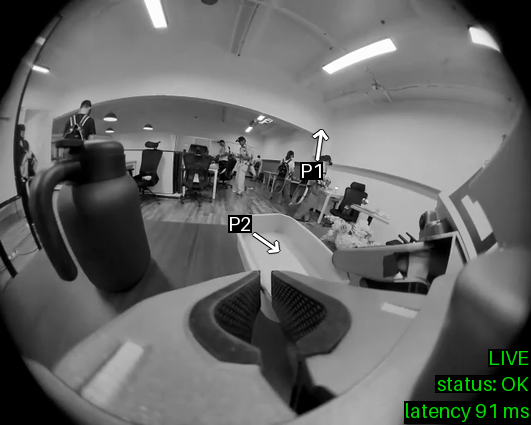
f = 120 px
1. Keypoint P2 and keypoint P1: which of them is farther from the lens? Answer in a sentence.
My answer is keypoint P1.
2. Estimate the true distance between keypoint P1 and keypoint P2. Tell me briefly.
About 3.53 meters, straight-line.
